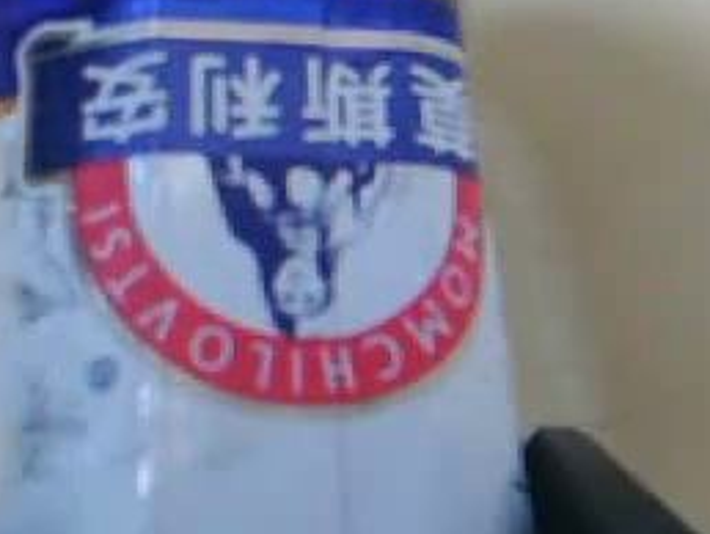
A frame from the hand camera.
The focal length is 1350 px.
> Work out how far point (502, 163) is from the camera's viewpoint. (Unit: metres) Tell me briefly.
Along the camera's viewing axis, point (502, 163) is 0.44 metres out.
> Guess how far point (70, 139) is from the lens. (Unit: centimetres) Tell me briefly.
Seen from the camera, point (70, 139) lies at a depth of 10 centimetres.
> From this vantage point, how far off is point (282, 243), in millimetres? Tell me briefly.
From where the picture was taken, point (282, 243) is about 96 millimetres away.
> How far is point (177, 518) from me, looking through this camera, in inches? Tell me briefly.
The estimated depth of point (177, 518) from the camera is 4 inches.
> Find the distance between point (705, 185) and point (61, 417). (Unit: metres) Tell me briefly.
Point (705, 185) and point (61, 417) sit about 0.34 metres from each other.
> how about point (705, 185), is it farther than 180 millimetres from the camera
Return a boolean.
True
